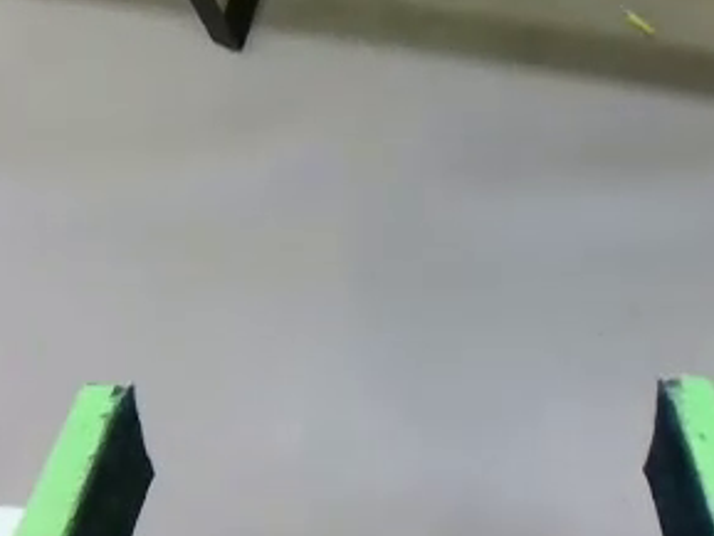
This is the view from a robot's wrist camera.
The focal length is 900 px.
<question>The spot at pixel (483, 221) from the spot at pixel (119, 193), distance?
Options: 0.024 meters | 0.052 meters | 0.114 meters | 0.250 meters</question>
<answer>0.250 meters</answer>
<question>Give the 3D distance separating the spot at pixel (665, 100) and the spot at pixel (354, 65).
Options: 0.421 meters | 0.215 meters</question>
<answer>0.215 meters</answer>
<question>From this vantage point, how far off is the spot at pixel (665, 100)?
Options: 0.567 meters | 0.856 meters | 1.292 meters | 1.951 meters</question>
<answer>0.567 meters</answer>
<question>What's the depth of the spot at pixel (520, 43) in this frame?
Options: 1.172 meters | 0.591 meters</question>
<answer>0.591 meters</answer>
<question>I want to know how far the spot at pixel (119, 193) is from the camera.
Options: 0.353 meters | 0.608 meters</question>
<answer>0.608 meters</answer>
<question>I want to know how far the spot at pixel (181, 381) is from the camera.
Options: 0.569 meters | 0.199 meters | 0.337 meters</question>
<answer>0.569 meters</answer>
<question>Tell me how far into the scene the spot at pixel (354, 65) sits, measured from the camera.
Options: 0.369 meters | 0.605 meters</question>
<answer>0.605 meters</answer>
